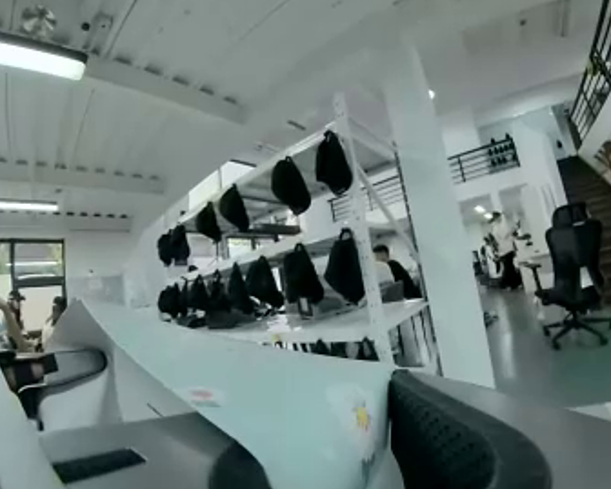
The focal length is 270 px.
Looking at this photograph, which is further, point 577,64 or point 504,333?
point 577,64

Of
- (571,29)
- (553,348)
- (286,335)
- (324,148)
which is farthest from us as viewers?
(571,29)

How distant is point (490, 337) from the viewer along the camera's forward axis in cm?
232.2

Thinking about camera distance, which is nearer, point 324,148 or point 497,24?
point 324,148

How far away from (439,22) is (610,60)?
3.88 m

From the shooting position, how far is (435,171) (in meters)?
1.26

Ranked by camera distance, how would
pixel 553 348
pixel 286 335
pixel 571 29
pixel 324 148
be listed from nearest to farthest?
pixel 324 148, pixel 286 335, pixel 553 348, pixel 571 29

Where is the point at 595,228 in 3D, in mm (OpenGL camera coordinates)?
(2030, 108, -1254)

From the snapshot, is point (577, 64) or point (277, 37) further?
point (577, 64)

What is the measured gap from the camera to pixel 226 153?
2765 mm

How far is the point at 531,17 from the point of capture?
3.26 metres

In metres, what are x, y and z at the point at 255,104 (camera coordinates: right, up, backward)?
(-0.472, 1.170, -2.279)

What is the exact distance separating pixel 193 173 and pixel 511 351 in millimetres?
3727

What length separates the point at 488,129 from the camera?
5.70 meters

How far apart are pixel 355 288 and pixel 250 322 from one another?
3.996 feet

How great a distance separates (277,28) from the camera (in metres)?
1.60

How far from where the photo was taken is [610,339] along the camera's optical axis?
3.859ft

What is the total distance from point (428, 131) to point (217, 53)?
1571 mm

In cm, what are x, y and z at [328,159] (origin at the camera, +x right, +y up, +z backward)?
(7.6, 32.3, -102.9)

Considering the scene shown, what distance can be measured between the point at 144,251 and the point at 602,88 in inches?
319.97

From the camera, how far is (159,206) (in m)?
3.94

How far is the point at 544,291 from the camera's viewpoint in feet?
5.39

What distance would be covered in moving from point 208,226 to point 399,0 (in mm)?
1838
